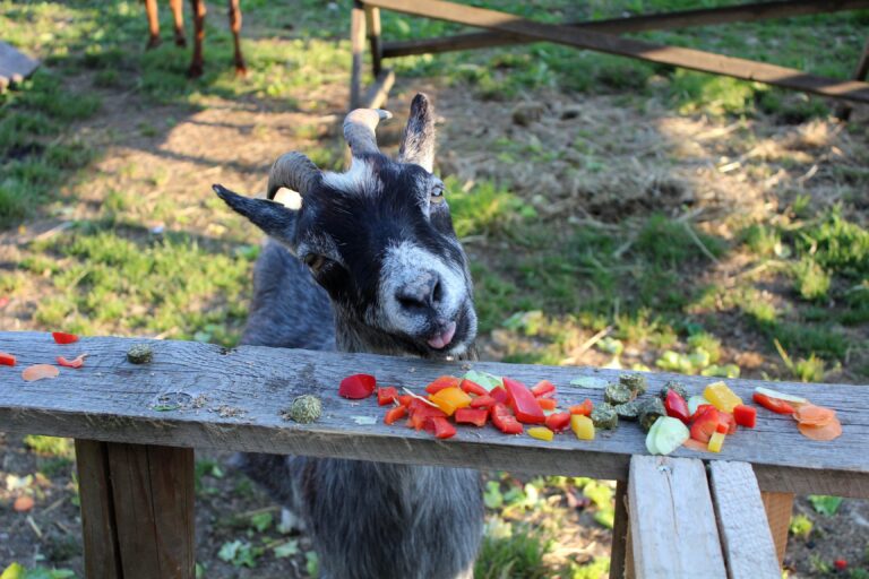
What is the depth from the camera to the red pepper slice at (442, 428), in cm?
192.7
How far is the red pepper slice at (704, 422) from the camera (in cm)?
192.7
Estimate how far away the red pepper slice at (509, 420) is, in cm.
194.9
